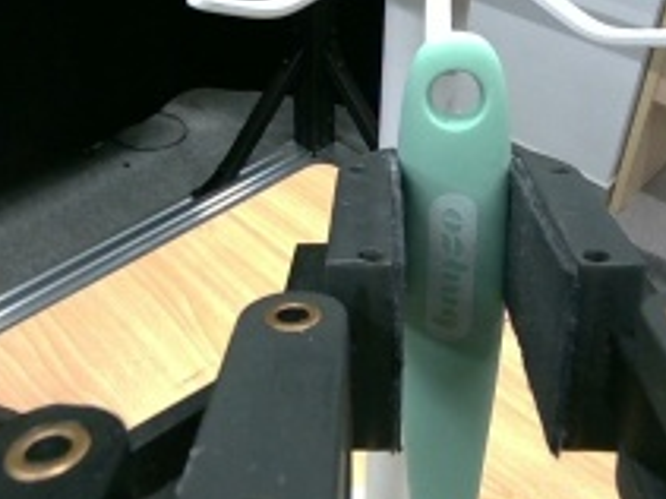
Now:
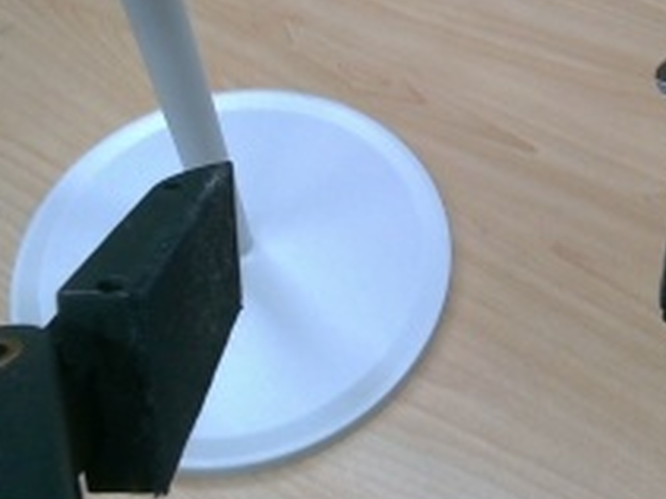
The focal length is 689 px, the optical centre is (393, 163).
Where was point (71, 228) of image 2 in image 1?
out of view
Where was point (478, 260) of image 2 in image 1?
out of view
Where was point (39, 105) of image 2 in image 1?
hidden
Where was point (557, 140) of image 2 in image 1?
out of view
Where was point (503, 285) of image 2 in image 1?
out of view
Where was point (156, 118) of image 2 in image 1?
out of view
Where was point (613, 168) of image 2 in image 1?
out of view
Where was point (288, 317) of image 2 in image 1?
out of view
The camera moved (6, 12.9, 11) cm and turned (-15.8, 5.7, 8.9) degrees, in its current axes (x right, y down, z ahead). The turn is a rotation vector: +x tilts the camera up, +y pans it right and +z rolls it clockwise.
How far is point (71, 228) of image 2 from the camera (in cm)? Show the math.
In image 1: out of view, so can't triangulate
Depth by eye ≈ 33.6 cm
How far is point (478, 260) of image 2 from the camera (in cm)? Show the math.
In image 1: out of view, so can't triangulate
Depth by eye ≈ 34.1 cm
